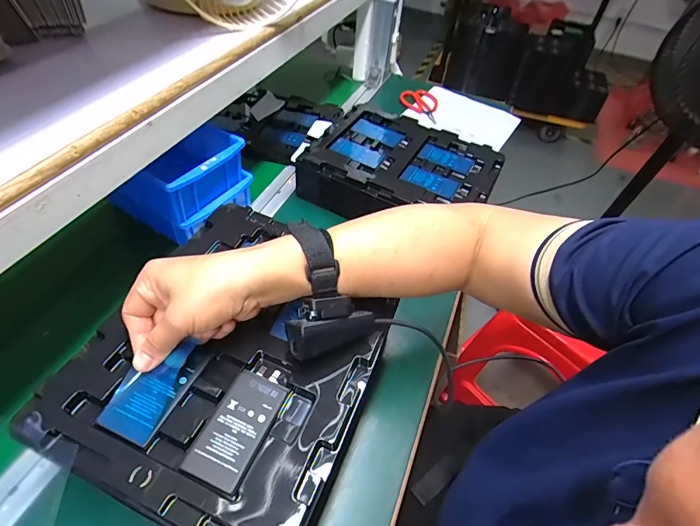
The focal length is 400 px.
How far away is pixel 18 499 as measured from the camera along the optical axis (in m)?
0.349

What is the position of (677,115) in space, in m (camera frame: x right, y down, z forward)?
(0.657, -0.296, 0.807)

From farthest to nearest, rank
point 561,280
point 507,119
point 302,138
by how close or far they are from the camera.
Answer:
point 507,119 > point 302,138 > point 561,280

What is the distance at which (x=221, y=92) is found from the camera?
1.481 feet

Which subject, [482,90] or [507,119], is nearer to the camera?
[507,119]

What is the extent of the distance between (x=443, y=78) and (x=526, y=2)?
0.708 meters

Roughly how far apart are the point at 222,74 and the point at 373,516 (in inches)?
18.86

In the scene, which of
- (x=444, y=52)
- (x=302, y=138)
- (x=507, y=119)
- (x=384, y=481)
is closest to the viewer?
(x=384, y=481)

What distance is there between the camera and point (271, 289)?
309mm

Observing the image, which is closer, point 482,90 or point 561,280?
point 561,280

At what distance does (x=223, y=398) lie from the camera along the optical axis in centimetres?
31.3

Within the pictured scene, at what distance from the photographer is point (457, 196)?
0.588 metres

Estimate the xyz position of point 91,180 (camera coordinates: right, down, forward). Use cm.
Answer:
(-21.7, -6.9, 33.3)

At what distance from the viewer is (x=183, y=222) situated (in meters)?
0.495

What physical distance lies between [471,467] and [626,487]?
208 millimetres

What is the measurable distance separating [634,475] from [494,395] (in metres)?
1.163

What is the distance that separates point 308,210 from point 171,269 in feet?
1.160

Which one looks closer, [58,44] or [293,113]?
[58,44]

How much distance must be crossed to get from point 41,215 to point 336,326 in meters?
0.244

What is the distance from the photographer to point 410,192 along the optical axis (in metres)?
0.564

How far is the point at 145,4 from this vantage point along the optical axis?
0.513 m

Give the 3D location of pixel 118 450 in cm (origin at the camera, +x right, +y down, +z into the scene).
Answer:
(-15.9, 12.9, 27.2)

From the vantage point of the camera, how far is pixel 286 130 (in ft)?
2.493
